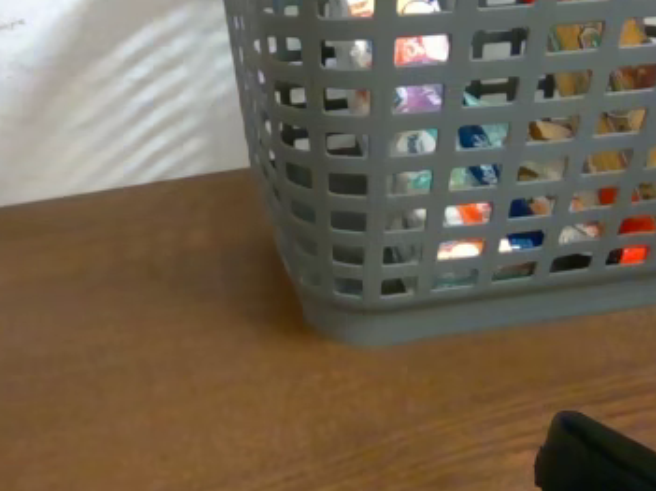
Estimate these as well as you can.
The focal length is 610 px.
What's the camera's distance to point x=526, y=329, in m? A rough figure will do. I'd say 0.41 m.
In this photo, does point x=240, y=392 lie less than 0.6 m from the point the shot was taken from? yes
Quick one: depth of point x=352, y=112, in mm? Around 298 mm.
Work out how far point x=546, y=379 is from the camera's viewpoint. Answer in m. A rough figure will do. Its depth is about 0.37 m.
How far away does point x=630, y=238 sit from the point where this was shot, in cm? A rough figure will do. Roughly 38 cm.
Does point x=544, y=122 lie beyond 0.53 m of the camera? no
